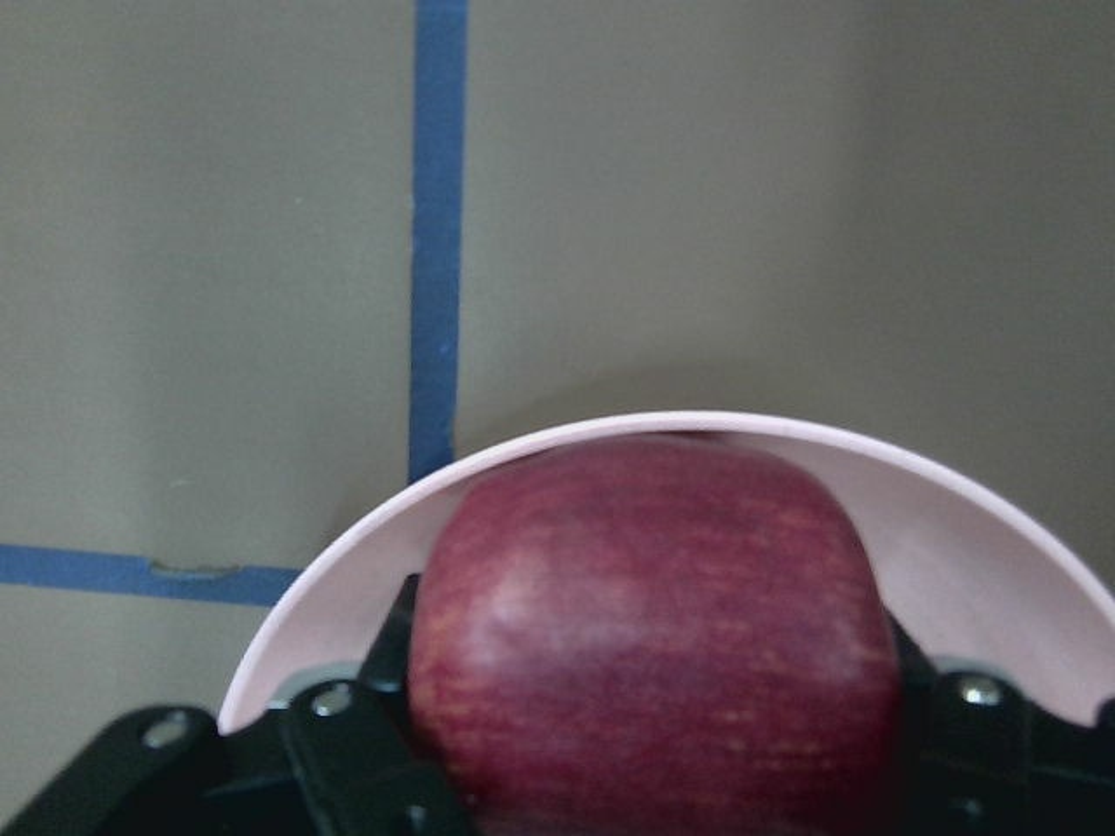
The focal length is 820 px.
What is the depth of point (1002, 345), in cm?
16.2
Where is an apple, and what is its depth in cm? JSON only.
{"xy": [652, 648], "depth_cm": 9.9}
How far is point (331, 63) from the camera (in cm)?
15.5
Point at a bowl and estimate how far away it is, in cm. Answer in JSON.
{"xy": [978, 582], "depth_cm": 15.9}
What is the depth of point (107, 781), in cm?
9.2
